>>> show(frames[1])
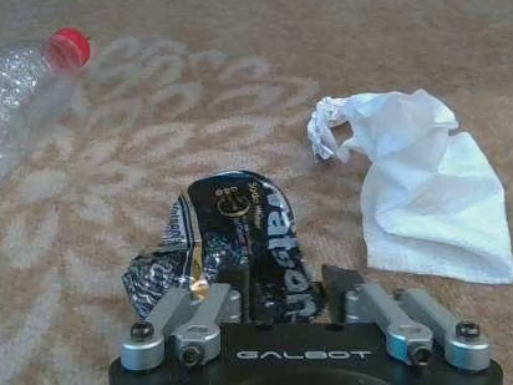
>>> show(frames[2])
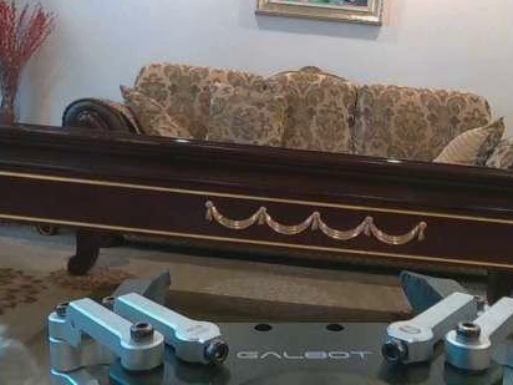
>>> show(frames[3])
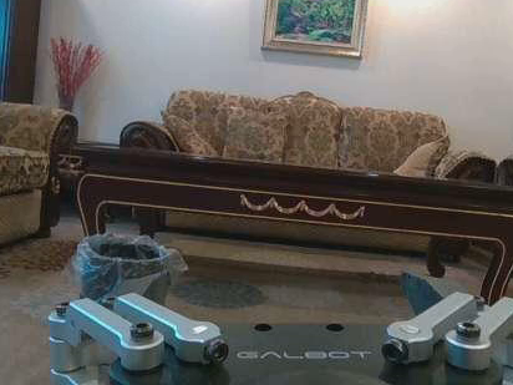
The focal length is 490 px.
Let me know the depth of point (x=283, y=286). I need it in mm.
2087 millimetres.

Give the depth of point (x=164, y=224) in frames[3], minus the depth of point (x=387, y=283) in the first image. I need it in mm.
2735 millimetres.

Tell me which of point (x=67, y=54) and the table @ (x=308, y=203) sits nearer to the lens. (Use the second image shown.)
The table @ (x=308, y=203).

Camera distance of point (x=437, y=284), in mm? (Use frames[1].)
258 millimetres.

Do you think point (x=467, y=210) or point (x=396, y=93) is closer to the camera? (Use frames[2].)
Point (x=467, y=210).

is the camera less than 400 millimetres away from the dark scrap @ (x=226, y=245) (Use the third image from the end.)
Yep.

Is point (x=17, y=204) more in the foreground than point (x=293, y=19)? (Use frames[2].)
Yep.

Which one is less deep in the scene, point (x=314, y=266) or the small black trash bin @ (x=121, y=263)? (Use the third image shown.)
The small black trash bin @ (x=121, y=263).

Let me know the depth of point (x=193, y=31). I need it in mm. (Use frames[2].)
3072 millimetres.

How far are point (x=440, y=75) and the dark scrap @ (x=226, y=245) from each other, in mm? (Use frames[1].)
304 millimetres.

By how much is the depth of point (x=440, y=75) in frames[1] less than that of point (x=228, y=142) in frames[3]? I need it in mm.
3019 millimetres.

